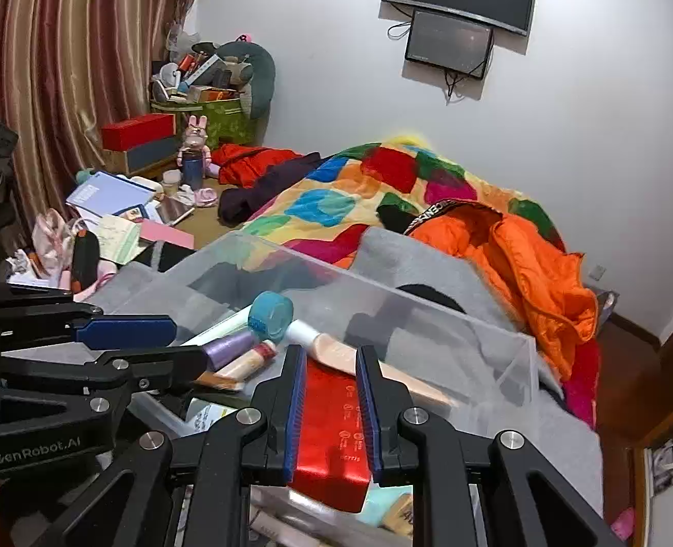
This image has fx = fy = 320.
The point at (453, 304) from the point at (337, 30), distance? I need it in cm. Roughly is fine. 169 cm
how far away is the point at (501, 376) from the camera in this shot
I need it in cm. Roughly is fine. 22 cm
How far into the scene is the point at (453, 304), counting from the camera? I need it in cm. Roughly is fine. 35 cm
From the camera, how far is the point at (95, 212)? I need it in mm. 671 mm
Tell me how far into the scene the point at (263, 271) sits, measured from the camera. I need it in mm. 262 mm
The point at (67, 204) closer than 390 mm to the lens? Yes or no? no
